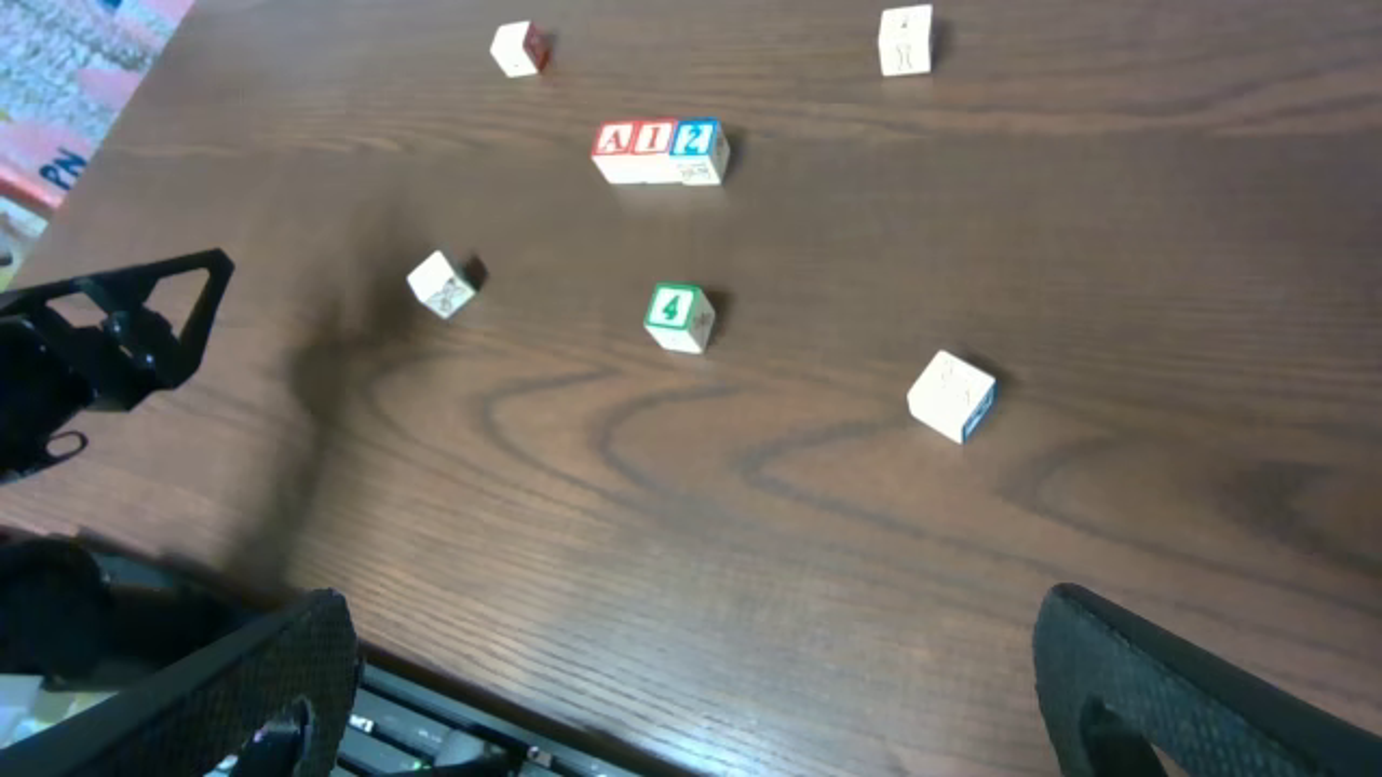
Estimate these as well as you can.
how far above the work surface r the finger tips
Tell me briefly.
The fingertips are 271 mm off the work surface.
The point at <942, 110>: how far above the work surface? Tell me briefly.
Relative to the work surface, the height of the point at <942, 110> is 0 mm.
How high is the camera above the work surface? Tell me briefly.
The camera is 365 mm above the work surface.
